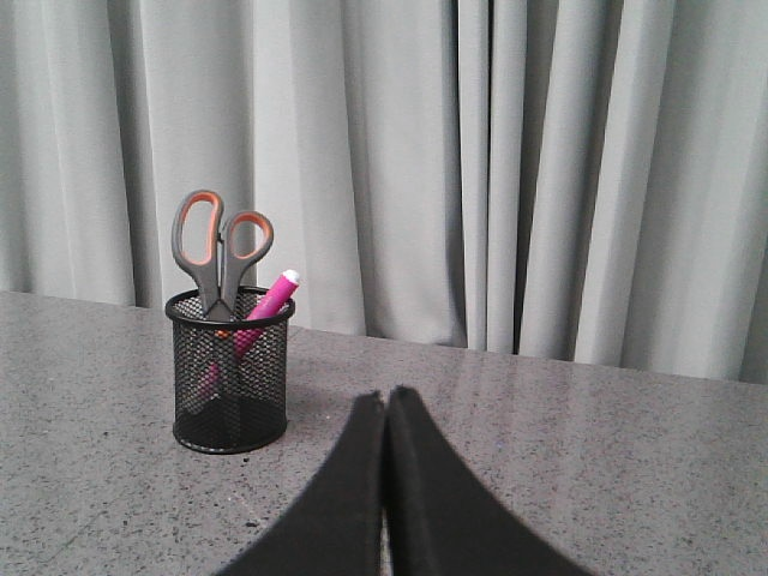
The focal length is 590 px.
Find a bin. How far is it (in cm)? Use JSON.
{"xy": [231, 373], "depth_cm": 40.6}
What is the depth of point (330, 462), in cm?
8.5
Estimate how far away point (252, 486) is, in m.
0.37
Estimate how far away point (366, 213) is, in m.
0.66
